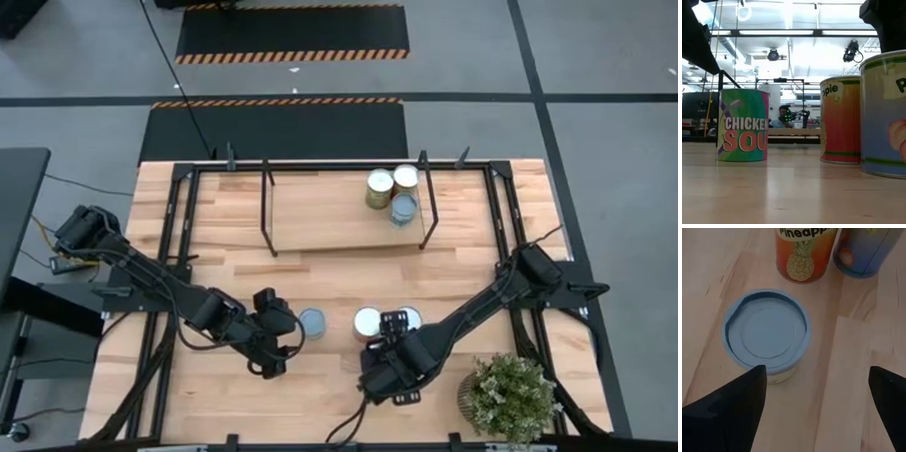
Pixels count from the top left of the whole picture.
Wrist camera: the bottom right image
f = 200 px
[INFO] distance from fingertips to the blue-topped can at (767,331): 7 centimetres
